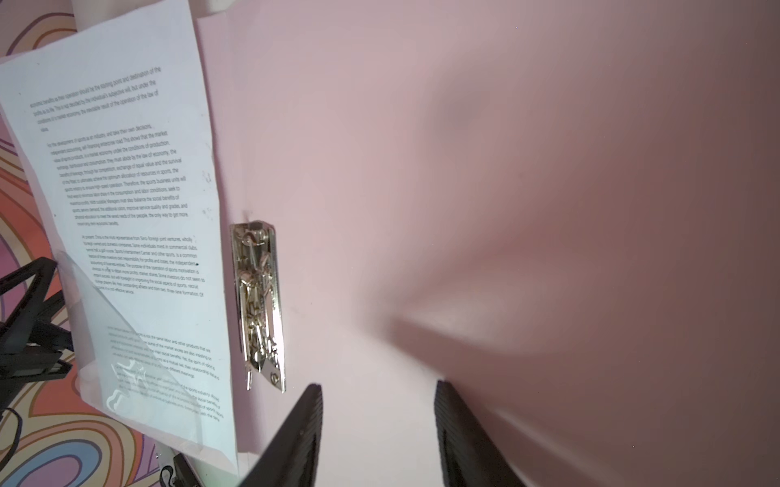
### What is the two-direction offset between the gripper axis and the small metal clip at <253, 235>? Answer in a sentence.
To center the small metal clip at <253, 235> on the tool axis, the gripper moves 6 cm to the left and 3 cm up.

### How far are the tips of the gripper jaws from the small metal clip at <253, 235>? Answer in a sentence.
From the end effector fingertips to the small metal clip at <253, 235> it is 10 cm.

